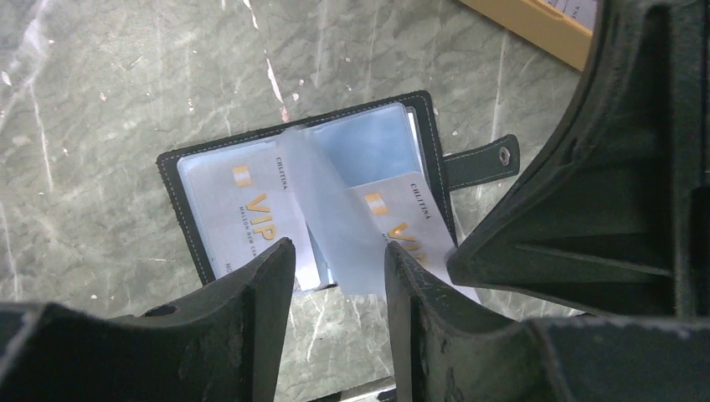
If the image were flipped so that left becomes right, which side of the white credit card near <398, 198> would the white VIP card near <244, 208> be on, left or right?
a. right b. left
a.
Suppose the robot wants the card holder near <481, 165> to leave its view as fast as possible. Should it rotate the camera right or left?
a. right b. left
b.
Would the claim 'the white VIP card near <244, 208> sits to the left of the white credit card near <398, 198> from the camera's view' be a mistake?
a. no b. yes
a.
